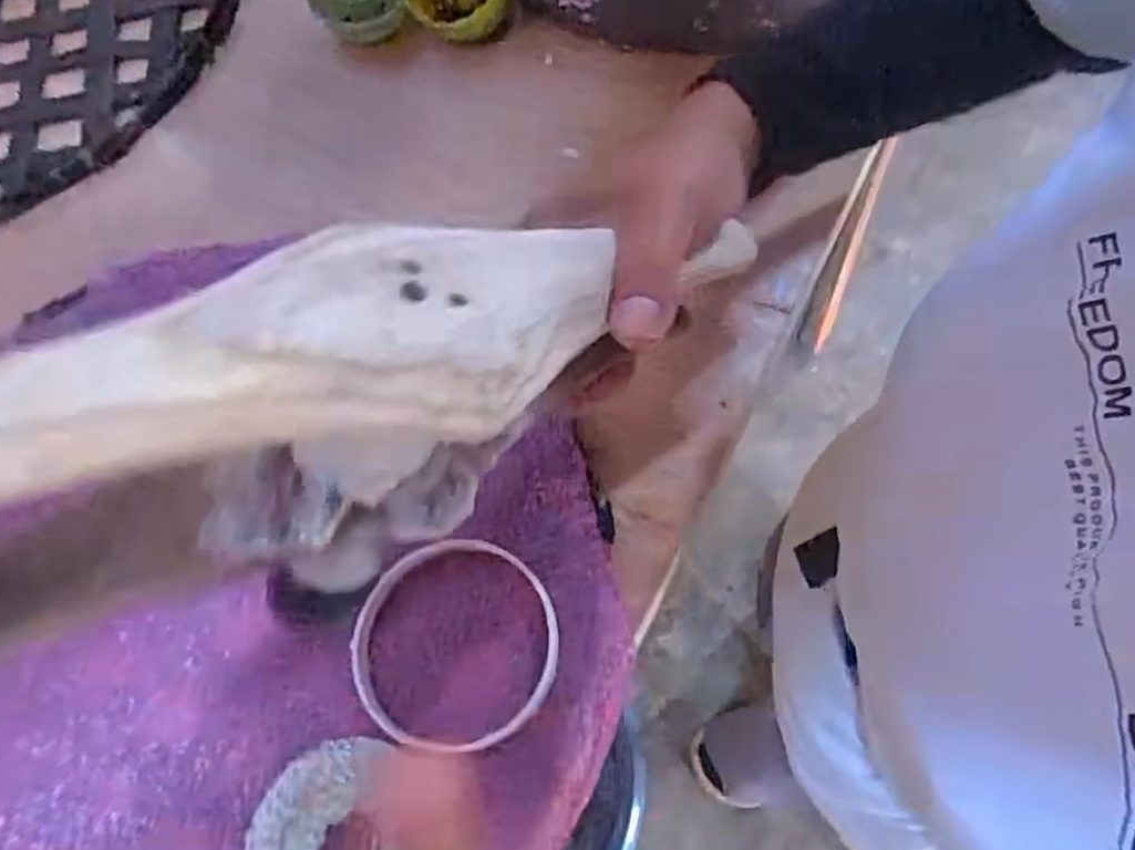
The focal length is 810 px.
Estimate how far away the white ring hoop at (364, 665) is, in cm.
35.4
